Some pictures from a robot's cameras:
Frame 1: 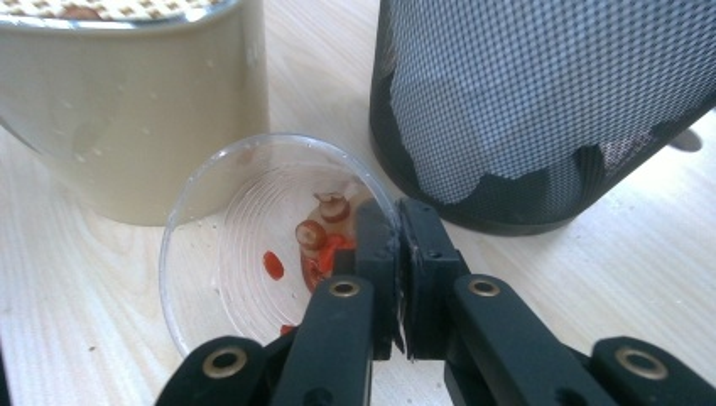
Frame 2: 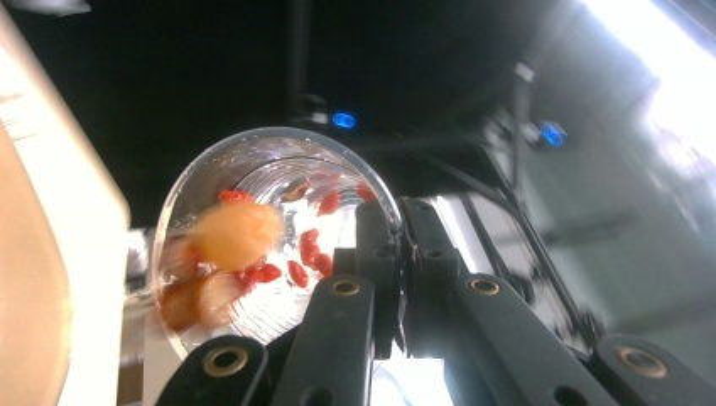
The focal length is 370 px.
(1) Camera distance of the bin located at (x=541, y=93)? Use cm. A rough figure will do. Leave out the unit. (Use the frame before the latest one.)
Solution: 17
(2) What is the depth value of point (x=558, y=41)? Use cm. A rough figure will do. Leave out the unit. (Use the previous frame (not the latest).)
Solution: 15
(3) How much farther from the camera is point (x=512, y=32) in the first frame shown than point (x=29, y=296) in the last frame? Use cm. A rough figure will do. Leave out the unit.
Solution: 2
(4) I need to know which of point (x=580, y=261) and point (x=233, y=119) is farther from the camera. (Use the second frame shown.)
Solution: point (x=580, y=261)
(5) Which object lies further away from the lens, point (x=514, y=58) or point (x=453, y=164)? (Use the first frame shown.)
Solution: point (x=453, y=164)
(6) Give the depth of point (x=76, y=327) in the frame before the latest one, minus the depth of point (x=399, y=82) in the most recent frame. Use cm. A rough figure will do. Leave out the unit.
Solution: -105
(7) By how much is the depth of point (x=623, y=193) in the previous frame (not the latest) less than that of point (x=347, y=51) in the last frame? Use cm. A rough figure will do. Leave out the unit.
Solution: 82
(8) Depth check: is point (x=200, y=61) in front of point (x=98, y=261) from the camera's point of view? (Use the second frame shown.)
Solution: No
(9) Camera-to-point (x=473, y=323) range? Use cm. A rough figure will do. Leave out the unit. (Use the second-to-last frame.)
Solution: 6
